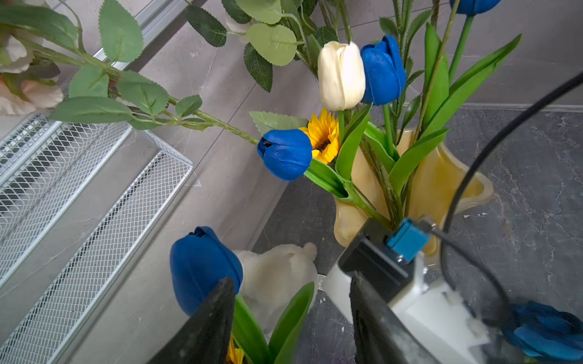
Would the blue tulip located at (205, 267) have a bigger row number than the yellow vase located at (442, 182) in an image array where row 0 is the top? yes
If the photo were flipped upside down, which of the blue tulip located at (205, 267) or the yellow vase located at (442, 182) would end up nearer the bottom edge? the yellow vase
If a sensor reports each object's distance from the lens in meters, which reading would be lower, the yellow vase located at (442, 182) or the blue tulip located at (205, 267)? the blue tulip
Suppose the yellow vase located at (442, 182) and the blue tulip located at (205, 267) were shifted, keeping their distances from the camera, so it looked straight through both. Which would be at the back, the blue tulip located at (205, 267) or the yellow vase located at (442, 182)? the yellow vase
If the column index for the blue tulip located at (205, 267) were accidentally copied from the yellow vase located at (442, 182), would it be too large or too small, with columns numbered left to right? too large
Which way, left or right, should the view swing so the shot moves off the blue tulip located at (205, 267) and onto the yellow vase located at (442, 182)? right
